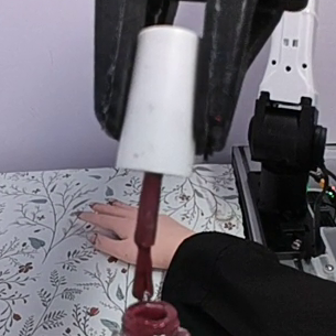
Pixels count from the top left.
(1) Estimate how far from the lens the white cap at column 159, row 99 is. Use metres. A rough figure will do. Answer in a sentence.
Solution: The white cap at column 159, row 99 has a depth from the camera of 0.07 metres.
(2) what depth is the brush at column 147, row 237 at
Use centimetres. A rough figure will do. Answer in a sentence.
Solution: Along the camera's viewing axis, the brush at column 147, row 237 is 8 centimetres out.
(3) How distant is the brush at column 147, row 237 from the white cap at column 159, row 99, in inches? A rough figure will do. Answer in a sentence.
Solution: The estimated distance from the brush at column 147, row 237 to the white cap at column 159, row 99 is 1 inch.
